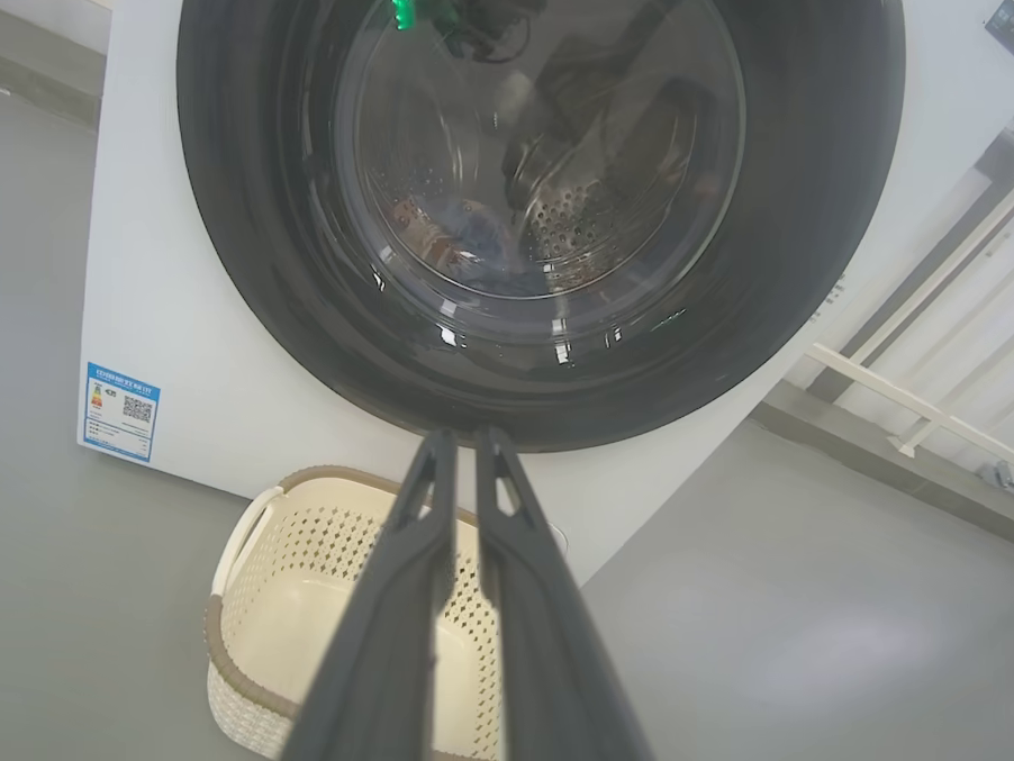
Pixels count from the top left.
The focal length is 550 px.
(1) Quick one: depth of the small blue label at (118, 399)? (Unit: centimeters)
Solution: 52.3 cm
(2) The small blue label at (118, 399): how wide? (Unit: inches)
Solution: 2.8 in
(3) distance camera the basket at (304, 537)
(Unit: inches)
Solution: 22.1 in
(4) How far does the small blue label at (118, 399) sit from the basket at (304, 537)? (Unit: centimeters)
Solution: 22.6 cm
